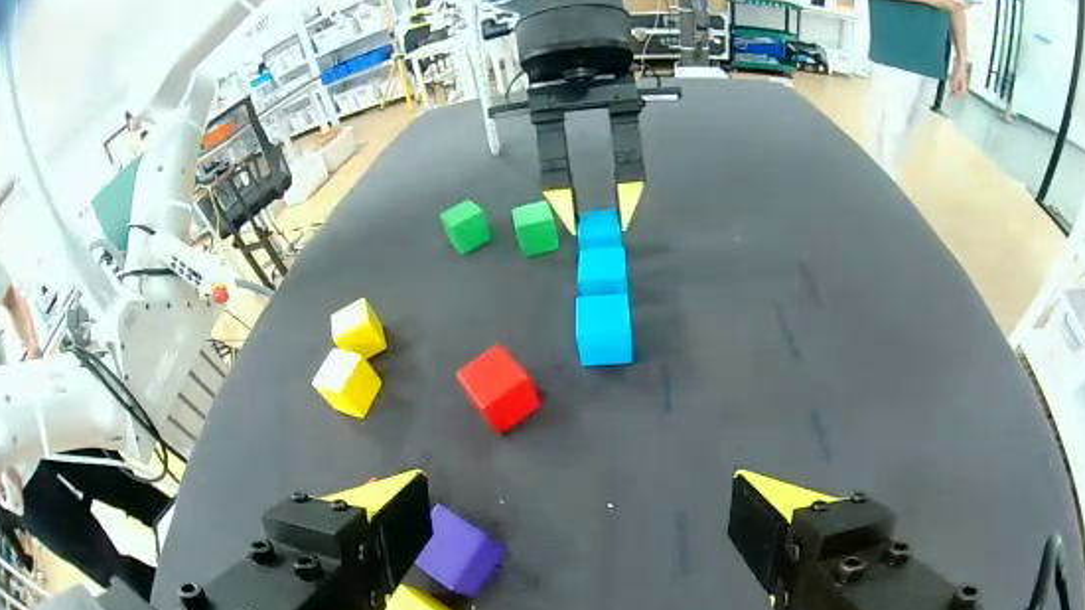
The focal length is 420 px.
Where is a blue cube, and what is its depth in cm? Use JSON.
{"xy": [606, 344], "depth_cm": 23.3}
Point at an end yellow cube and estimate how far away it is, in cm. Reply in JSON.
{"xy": [356, 324], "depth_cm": 25.1}
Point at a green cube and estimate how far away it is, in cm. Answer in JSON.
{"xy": [466, 226], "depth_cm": 32.3}
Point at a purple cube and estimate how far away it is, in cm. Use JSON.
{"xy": [460, 557], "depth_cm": 15.0}
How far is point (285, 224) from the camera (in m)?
2.155
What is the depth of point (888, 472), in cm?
17.5
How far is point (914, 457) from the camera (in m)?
0.176
